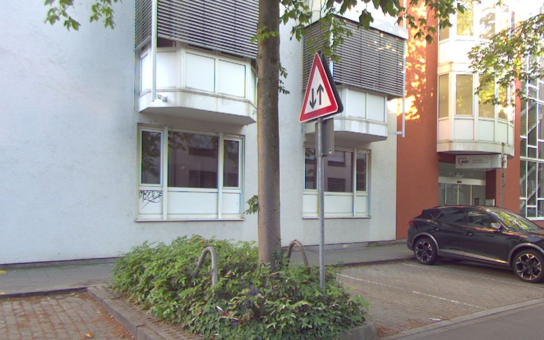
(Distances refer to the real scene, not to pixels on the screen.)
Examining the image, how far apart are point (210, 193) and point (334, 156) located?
7.00 metres

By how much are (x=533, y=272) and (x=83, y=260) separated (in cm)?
941

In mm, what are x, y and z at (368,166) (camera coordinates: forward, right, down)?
(14101, 3161, -117)

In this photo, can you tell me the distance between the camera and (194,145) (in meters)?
14.8

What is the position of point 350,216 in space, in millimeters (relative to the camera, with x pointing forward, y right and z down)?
(13543, 2486, 1412)

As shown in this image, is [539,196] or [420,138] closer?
[420,138]

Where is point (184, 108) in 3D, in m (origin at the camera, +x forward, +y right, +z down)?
(10.00, -1.95, -1.30)

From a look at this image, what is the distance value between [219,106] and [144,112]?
1.74 metres

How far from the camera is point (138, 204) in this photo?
1011 centimetres

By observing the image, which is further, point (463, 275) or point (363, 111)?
point (363, 111)

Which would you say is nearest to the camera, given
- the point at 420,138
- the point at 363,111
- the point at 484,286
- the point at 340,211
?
the point at 484,286

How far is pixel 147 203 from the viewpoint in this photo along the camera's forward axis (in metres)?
10.2

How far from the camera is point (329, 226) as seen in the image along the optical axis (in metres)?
13.1

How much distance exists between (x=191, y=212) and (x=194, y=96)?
2.79 meters

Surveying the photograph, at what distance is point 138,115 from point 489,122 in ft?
42.0

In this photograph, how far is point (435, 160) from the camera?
61.1 feet

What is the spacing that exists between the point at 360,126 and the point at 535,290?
6.18 meters

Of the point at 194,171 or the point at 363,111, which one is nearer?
the point at 363,111

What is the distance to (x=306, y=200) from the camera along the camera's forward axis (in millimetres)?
12748

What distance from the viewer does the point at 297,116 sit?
17.7 feet

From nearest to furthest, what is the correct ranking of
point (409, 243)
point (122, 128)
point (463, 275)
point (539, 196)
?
1. point (463, 275)
2. point (122, 128)
3. point (409, 243)
4. point (539, 196)

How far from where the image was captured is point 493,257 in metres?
9.36

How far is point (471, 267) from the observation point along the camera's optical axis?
32.6ft
